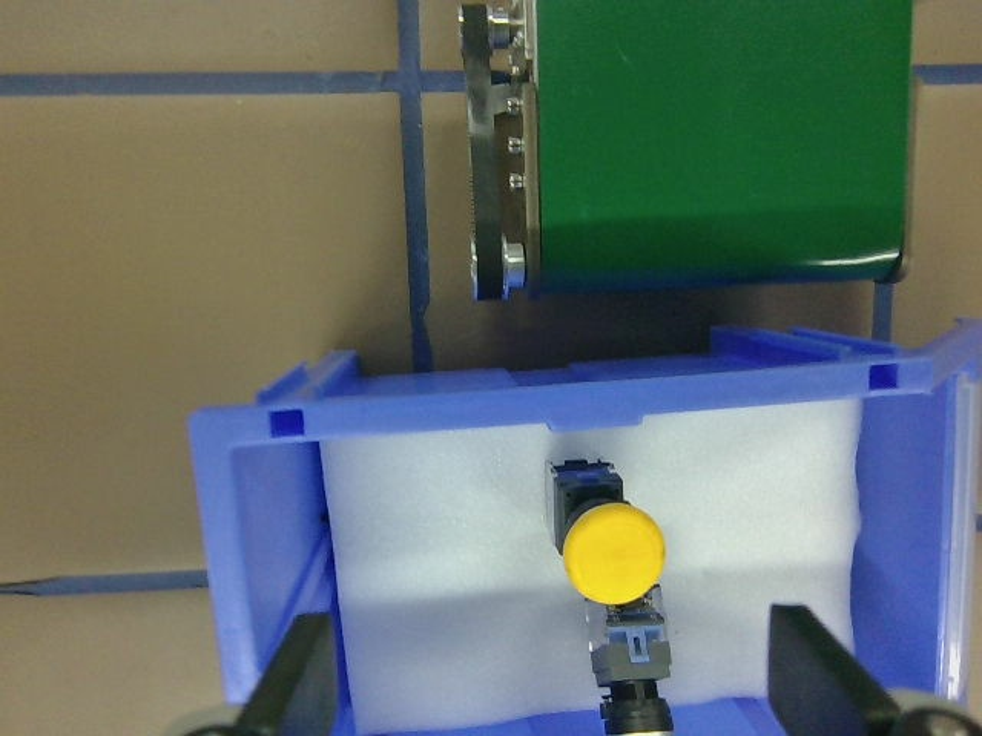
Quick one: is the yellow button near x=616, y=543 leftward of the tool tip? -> No.
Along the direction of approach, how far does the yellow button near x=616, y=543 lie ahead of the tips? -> 10.6cm.
